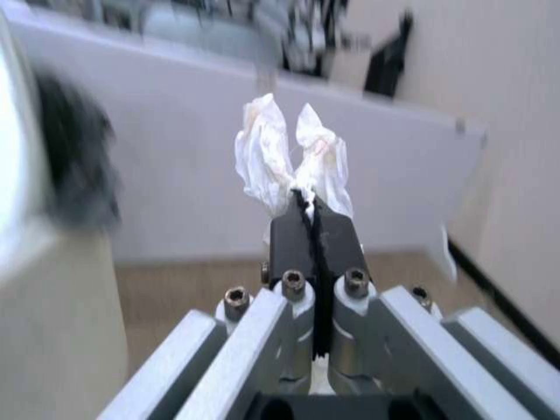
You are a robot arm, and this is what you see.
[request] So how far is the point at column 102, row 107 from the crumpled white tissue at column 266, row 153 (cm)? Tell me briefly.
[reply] approx 52.5 centimetres
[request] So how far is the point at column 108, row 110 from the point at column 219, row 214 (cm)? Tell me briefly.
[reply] approx 29.3 centimetres
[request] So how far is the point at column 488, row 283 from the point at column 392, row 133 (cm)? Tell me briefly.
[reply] approx 64.1 centimetres
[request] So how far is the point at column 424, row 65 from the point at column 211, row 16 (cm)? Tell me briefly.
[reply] approx 99.7 centimetres
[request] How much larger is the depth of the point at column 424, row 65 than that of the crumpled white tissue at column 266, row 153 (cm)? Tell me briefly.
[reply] Close to 120.2 centimetres.
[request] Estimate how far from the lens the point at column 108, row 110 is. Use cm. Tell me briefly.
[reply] Around 53.5 centimetres.
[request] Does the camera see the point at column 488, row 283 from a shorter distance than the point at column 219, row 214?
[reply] No.
